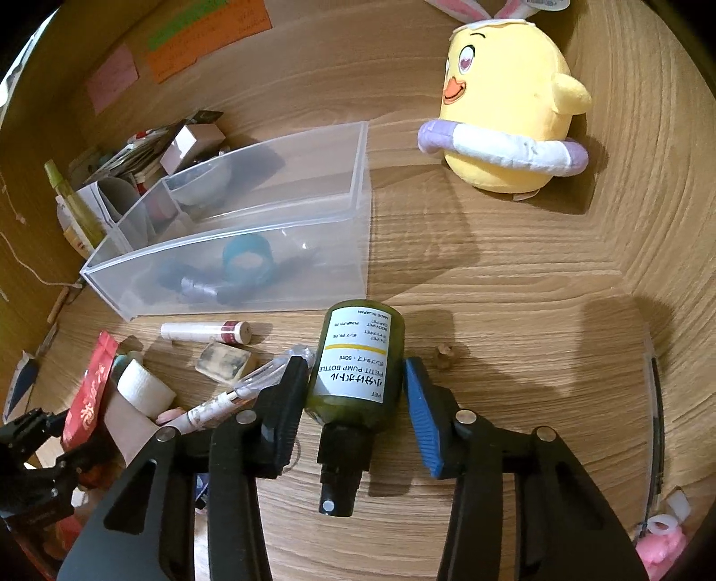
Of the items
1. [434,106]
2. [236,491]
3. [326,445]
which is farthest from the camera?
[434,106]

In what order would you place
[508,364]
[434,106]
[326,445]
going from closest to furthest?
[326,445] < [508,364] < [434,106]

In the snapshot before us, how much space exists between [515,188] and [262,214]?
254mm

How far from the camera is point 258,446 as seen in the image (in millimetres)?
68

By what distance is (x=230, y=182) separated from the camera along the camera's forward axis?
269mm

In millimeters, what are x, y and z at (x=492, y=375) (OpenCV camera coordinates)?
(75, 42, 131)

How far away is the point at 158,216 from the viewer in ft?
0.858

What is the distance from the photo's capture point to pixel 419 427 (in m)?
0.085

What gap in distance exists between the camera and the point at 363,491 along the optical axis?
0.348 feet

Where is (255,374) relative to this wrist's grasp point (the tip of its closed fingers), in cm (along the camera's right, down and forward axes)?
(-5.6, 0.7, 1.5)

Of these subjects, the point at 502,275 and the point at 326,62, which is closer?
the point at 502,275

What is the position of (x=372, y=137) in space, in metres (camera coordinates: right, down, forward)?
(0.025, -0.211, 0.323)

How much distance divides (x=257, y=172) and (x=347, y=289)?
188 millimetres

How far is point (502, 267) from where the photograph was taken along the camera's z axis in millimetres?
176

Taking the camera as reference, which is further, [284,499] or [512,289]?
[512,289]

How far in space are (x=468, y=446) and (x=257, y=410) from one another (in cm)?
6.5

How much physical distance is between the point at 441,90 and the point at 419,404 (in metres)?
0.346

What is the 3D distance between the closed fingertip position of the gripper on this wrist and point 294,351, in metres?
0.042

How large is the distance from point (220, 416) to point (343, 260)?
0.364 ft

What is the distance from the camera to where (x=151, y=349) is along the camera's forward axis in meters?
0.189

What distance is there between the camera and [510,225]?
202mm

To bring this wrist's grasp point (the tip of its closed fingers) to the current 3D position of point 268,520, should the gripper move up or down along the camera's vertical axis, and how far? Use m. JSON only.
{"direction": "down", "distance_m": 0.076}

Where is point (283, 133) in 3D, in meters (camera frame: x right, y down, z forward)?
(-0.097, -0.228, 0.329)

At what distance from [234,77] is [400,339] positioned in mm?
390

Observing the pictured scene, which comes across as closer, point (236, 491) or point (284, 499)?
point (236, 491)

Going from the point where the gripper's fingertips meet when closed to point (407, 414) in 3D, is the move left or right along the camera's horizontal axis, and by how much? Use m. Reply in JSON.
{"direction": "right", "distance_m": 0.026}

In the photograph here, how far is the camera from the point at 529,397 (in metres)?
0.116
